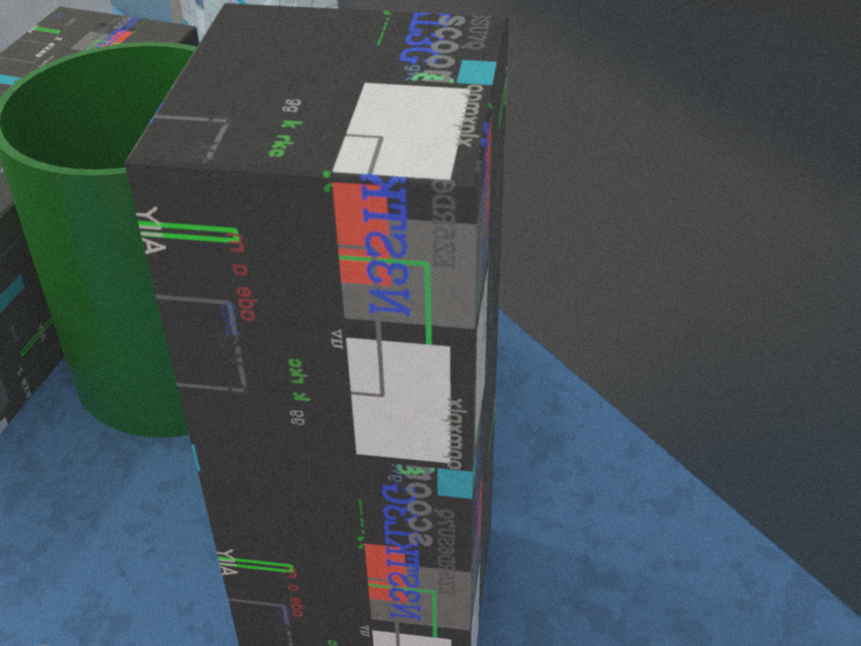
Q: Judging by depth only, is the surface at 659,237 nearer to the viewer than the box located at 336,311? True or false?
A: False.
Q: Judging by depth only, is the surface at 385,512 nearer to the viewer than the surface at 632,428? True or false?
A: True.
Q: Judging by depth only, is the surface at 525,298 nearer to the viewer than the surface at 341,371? True or false?
A: False.
